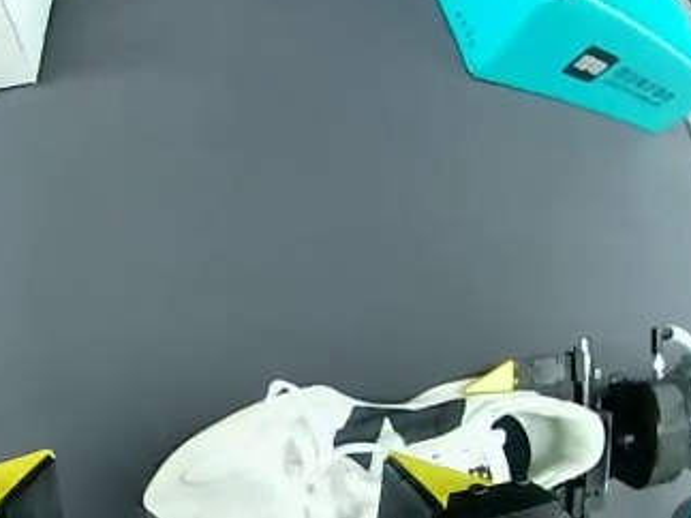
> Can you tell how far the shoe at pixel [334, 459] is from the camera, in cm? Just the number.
23
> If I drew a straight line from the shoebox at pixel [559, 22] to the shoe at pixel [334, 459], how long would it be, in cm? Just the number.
40
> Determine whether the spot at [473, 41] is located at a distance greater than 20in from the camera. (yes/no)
no
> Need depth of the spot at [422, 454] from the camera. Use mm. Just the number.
221
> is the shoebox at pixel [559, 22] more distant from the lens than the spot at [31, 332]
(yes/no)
yes
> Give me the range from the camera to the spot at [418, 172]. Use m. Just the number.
0.38
